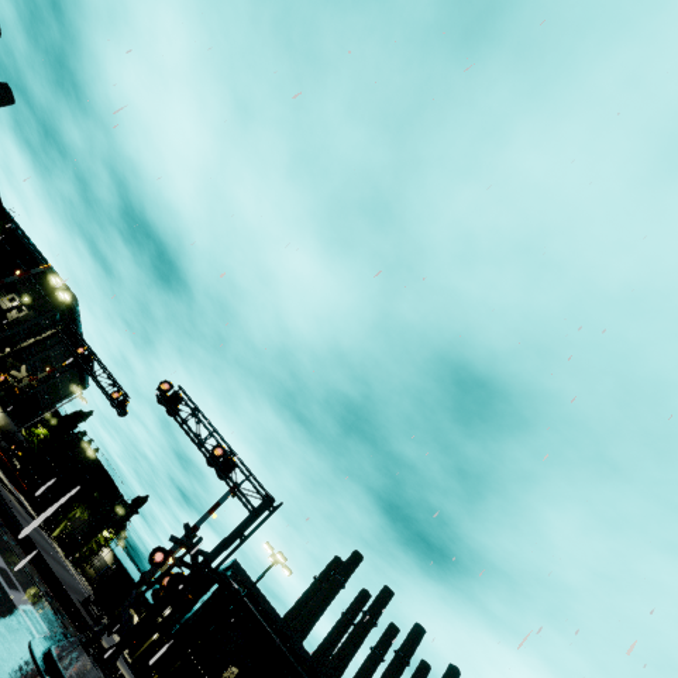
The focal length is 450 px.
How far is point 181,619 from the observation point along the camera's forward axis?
1795 inches

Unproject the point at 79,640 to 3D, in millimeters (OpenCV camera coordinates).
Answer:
(-8966, 10243, 15344)

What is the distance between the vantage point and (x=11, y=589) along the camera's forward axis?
1189 cm

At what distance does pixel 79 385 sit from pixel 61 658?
62922 mm

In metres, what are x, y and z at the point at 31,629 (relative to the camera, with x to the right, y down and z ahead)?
(-7.70, 7.17, 11.05)

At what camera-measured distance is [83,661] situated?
44.2ft

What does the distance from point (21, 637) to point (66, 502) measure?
80500 mm

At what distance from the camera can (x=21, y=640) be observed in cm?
934

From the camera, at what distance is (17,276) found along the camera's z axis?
2157cm

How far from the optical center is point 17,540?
18.3 m

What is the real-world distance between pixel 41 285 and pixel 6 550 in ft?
137

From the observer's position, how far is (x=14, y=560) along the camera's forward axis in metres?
16.0

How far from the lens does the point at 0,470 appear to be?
156ft

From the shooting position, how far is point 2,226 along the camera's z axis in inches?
1940

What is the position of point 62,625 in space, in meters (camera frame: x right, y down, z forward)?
(-10.69, 10.89, 17.11)
